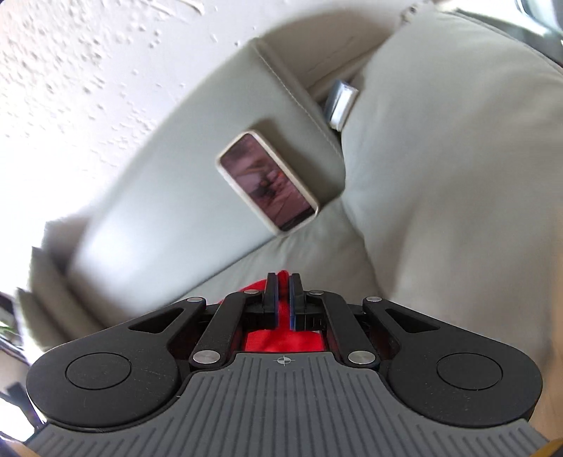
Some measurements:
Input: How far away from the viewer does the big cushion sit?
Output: Roughly 17 centimeters
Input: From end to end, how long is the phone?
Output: Roughly 16 centimeters
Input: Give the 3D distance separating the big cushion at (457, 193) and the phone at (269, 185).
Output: Roughly 25 centimeters
